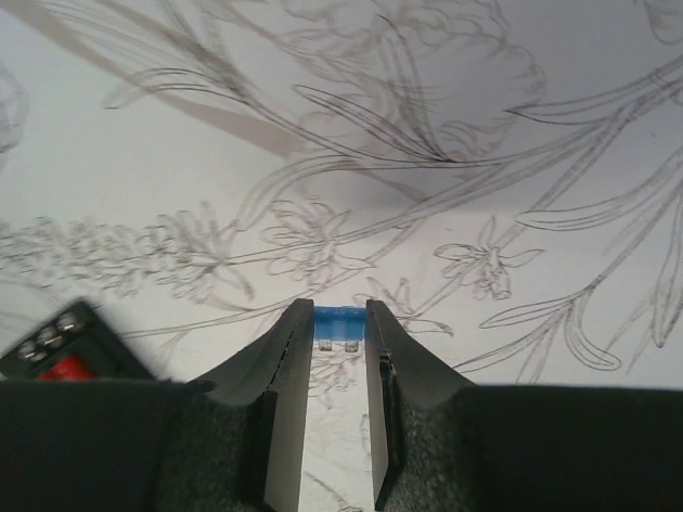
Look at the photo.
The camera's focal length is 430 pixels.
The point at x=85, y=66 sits 17.8 cm from the camera.
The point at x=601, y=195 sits 17.8 cm from the camera.
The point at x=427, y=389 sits 7.3 cm from the camera.
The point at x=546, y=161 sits 17.6 cm from the camera.
